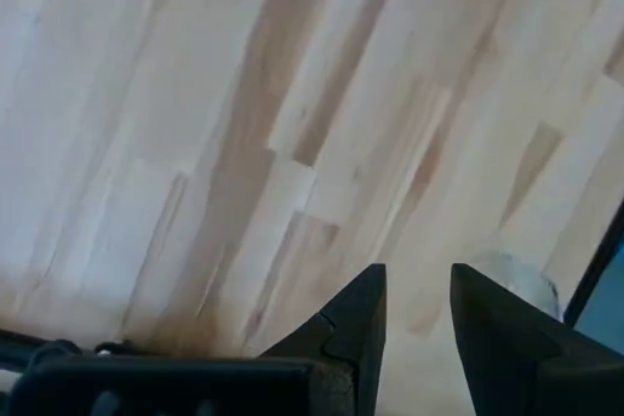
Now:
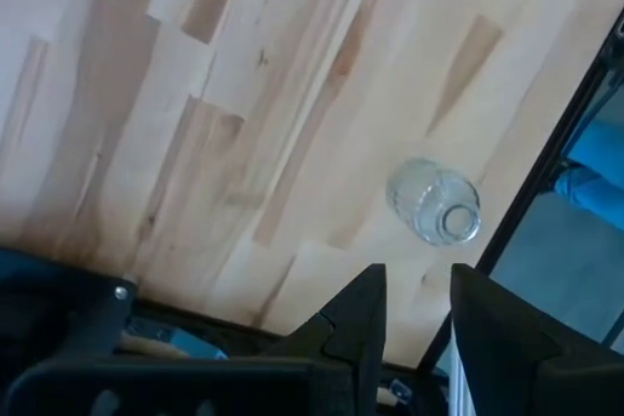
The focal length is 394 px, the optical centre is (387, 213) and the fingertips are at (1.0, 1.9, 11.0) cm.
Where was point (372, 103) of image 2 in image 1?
[450, 204]
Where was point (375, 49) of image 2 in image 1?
[452, 158]
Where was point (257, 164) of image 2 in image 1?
[349, 264]
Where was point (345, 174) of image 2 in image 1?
[427, 267]
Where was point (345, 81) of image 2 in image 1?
[427, 187]
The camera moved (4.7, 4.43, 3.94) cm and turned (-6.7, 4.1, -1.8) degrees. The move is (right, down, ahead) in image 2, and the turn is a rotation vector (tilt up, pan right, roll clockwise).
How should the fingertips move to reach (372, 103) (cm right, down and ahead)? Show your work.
Same point in image 1: (450, 204)
Lens distortion: small
With the camera's turn undone = (450, 204) rotated by (6.7, -4.1, 1.8) degrees = (423, 159)
Disparity in y = 159 - 103 = 56 px
Pixels from centre = 159 - 213 = -54 px
Depth = (focal length * move down - pixels from centre * move ahead) / disparity = (394 * 4.43 - (-54) * 3.94) / 56 = (1745.42 - (-212.76)) / 56 = 1958.18 / 56 = 35.0 cm
Right of the camera = (x - centre x) * depth / focal length = (372 - 387) * 35.0 / 394 = -1.3 cm
Down from the camera = (y - centre y) * depth / focal length = (103 - 213) * 35.0 / 394 = -9.8 cm
Offset = (right, down, depth) - fingertips = (-1.3, -9.8, 35.0) - (1.0, 1.9, 11.0) = (-2.3, -11.7, 24.0) cm
Between the fingers? no
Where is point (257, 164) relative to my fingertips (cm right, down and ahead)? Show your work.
Same point in image 1: (349, 264)
Lens distortion: small
With the camera's turn undone = (349, 264) rotated by (6.7, -4.1, 1.8) degrees = (320, 216)
Disparity in x = 320 - 257 = 63 px
Pixels from centre = 320 - 387 = -67 px
Depth = (focal length * move right - pixels from centre * move ahead) / disparity = (394 * 4.7 - (-67) * 3.94) / 63 = (1851.8 - (-263.98)) / 63 = 2115.78 / 63 = 33.6 cm
Right of the camera = (x - centre x) * depth / focal length = (257 - 387) * 33.6 / 394 = -11.1 cm
Down from the camera = (y - centre y) * depth / focal length = (164 - 213) * 33.6 / 394 = -4.2 cm
Offset = (right, down, depth) - fingertips = (-11.1, -4.2, 33.6) - (1.0, 1.9, 11.0) = (-12.1, -6.1, 22.6) cm
Between the fingers? no
